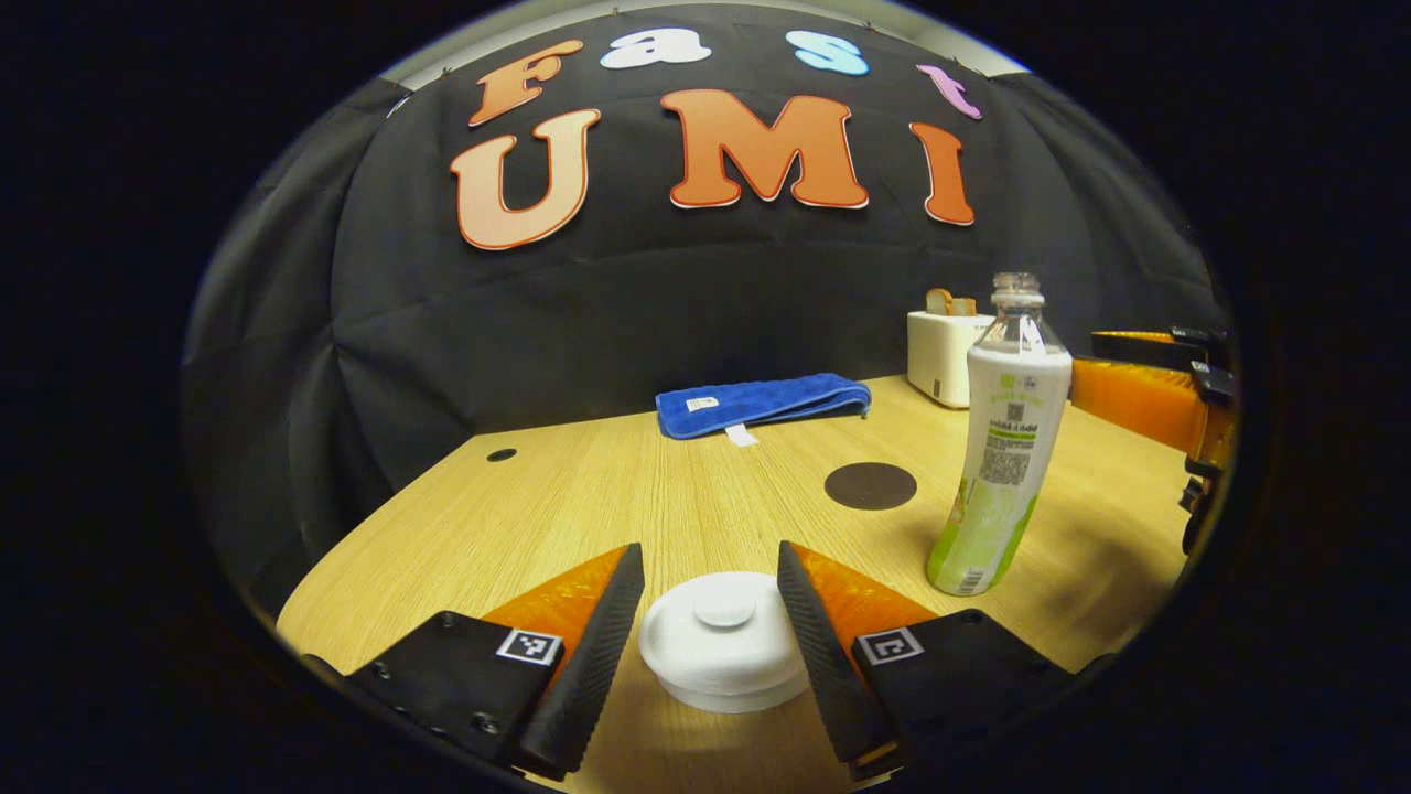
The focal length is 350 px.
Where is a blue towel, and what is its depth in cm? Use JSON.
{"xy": [766, 400], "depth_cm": 58.2}
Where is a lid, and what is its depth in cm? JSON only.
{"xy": [718, 643], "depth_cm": 11.2}
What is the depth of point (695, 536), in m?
0.30
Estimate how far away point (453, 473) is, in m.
0.46
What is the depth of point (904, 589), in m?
0.18
